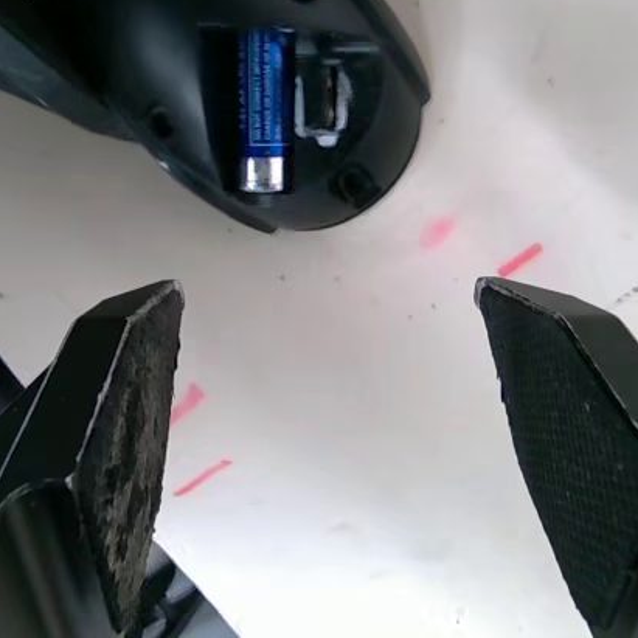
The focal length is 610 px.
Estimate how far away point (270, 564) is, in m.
0.179
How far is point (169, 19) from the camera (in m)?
0.126
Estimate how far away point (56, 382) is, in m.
0.068
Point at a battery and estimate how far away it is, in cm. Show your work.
Location: (264, 48)
Opposite edges: (266, 30), (266, 193)
Size in the image = 193 - 30 = 163 px
Actual size ≈ 3.5 cm
Depth = focal length × actual size / size in the image = 610 × 3.5 / 163 = 13.1 cm
